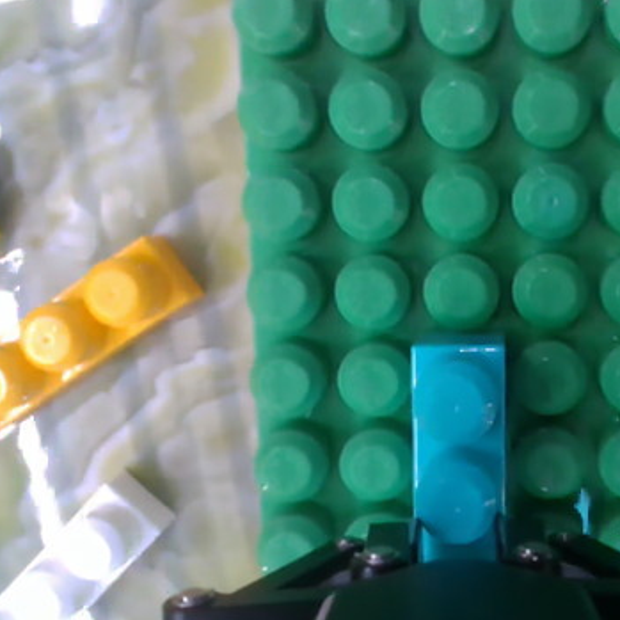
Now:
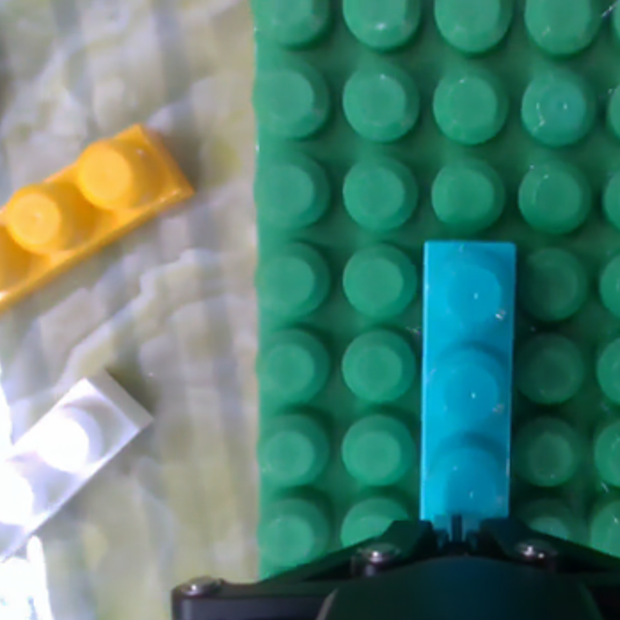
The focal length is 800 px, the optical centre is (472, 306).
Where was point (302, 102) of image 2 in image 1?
[291, 208]
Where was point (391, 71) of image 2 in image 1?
[380, 173]
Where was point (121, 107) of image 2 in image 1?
[129, 215]
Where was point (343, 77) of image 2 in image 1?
[333, 178]
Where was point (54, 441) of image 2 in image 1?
[77, 550]
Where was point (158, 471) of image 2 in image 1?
[182, 565]
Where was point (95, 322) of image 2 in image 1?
[114, 424]
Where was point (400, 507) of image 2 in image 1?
hidden
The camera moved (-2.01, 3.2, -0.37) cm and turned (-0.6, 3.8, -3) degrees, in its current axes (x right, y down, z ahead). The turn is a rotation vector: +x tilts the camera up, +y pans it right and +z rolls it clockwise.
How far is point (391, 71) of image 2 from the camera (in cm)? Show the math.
Same point in image 1: (380, 173)
Lens distortion: small
With the camera's turn undone = (380, 173) rotated by (0.6, -3.8, 3) degrees = (333, 157)
Parallax in y = 157 − 71 = 86 px
Pixels from centre = 157 − 306 = -149 px
Depth = (focal length × move down − pixels from centre × move ahead) ÷ parallax = (800 × 3.2 − (-149) × (-0.37)) ÷ 86 = (2560 − 55.13) ÷ 86 = 2504.87 ÷ 86 = 29.1 cm
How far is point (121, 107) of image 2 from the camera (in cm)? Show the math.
Same point in image 1: (129, 215)
Lens distortion: small
With the camera's turn undone = (129, 215) rotated by (0.6, -3.8, 3) degrees = (69, 184)
Parallax in y = 184 − 107 = 77 px
Pixels from centre = 184 − 306 = -122 px
Depth = (focal length × move down − pixels from centre × move ahead) ÷ parallax = (800 × 3.2 − (-122) × (-0.37)) ÷ 77 = (2560 − 45.14) ÷ 77 = 2514.86 ÷ 77 = 32.7 cm
